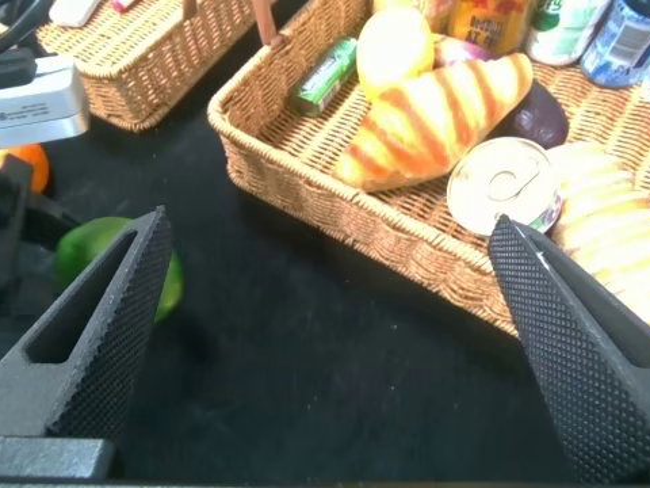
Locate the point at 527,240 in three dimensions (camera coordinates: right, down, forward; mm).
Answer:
(51, -1, 115)

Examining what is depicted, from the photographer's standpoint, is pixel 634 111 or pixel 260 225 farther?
pixel 634 111

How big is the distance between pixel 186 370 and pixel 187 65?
0.901 ft

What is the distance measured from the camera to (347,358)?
29.5 centimetres

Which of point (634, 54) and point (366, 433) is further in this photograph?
point (634, 54)

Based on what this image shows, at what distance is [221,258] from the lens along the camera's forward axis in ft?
1.081

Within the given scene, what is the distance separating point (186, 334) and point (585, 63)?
1.285 feet

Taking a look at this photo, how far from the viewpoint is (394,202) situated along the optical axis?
34.5cm

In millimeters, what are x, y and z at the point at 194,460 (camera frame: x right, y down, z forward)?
(-82, 135, 267)

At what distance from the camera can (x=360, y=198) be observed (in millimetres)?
272

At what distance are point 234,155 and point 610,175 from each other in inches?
10.10

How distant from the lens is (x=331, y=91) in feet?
1.254

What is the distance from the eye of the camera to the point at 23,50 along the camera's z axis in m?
0.179

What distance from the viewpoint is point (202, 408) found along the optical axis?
28.1 cm

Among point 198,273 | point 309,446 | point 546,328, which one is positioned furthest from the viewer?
point 198,273

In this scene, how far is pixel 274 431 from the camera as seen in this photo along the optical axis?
275 millimetres

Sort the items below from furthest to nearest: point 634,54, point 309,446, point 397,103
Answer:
1. point 634,54
2. point 397,103
3. point 309,446

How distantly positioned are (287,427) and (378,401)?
6.0 centimetres

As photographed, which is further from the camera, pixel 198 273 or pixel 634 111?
pixel 634 111

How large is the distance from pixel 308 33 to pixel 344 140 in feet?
0.308

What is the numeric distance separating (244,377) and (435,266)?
145mm

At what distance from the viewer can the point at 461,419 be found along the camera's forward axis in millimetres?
276

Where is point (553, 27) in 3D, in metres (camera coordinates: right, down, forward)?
(0.184, -0.175, 0.368)
